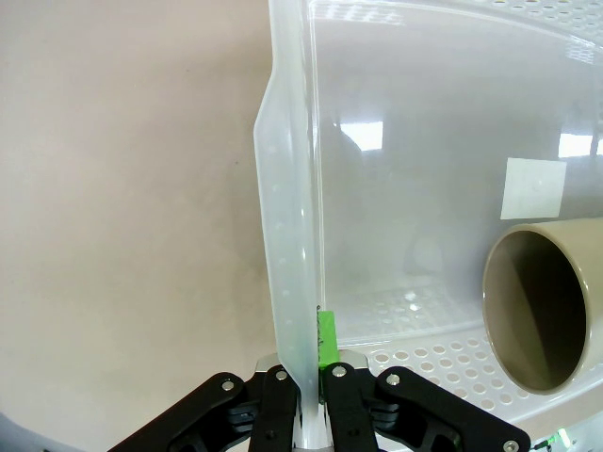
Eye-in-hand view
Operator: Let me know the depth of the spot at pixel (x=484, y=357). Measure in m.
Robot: 0.182 m
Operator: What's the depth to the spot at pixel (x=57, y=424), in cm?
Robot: 27.1 cm
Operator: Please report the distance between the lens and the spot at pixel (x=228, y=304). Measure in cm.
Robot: 19.9 cm
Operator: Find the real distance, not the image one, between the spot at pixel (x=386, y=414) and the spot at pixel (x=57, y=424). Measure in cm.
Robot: 39.2 cm
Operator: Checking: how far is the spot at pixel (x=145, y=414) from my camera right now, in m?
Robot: 0.246 m
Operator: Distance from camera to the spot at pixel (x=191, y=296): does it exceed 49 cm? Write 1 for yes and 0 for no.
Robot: 0
